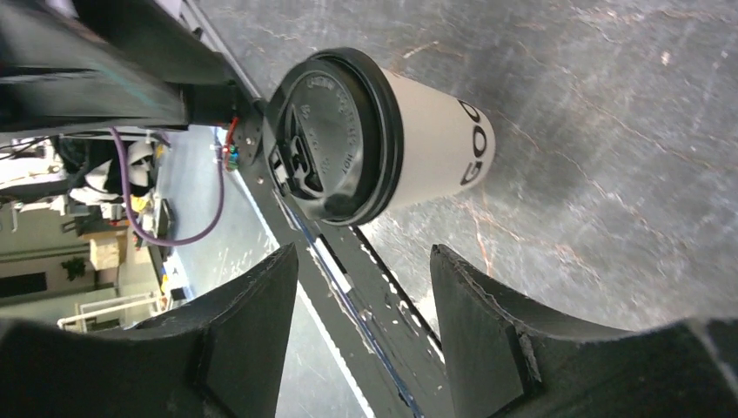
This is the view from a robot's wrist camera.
Forward gap along the gripper's axis between gripper tips and the black plastic lid?
about 6 cm

Side of the black plastic lid with respect to the end effector: left or right?
left

